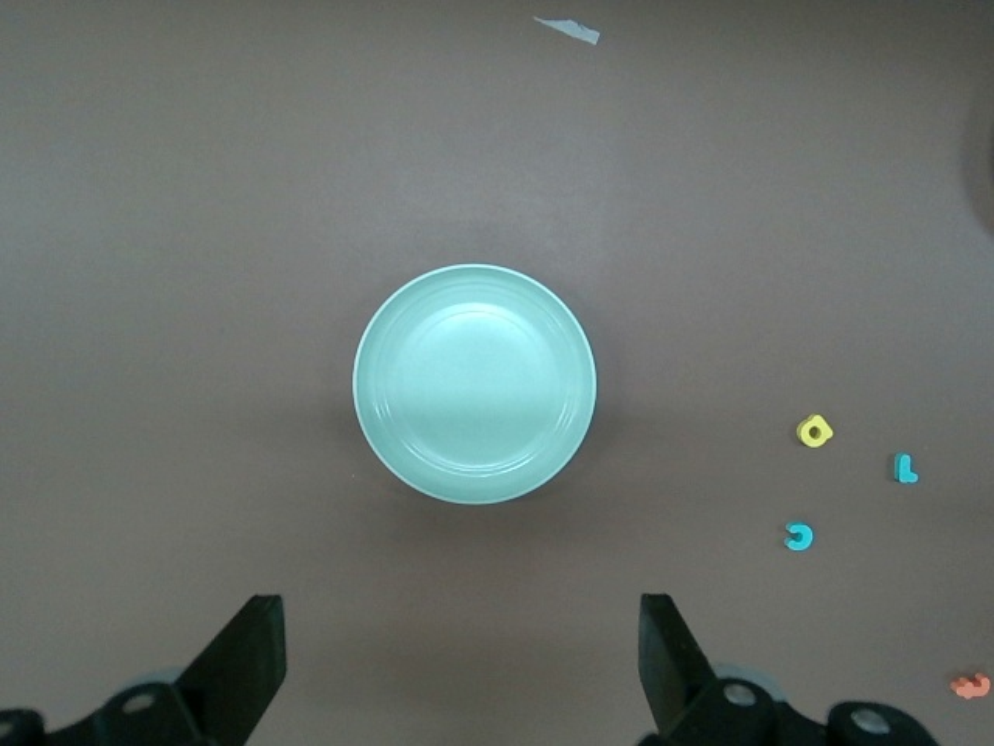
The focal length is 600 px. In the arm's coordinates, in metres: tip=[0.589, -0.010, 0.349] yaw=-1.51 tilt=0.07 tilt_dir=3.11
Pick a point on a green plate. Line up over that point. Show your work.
Green plate: at (474, 376)
Going straight down, the gripper lands at: (492, 390)
Gap right in the picture ≈ -0.014 m
Gap up in the picture ≈ 0.011 m
Picture right, in the arm's axes = (cos(yaw), sin(yaw)) = (cos(-1.51), sin(-1.51)) = (0.061, -0.998)
Picture up, in the arm's axes = (-sin(yaw), cos(yaw)) = (0.998, 0.061)
Move = gap right × picture right + gap up × picture up = -0.014 × (0.061, -0.998) + 0.011 × (0.998, 0.061) = (0.010, 0.015) m
Target = tip + move = (0.589, -0.010) + (0.010, 0.015) = (0.599, 0.005) m
Distance to move = √(0.010² + 0.015²) = 0.018 m
Lined up before moving (within 0.02 m)? 0.018 < 0.02, so yes
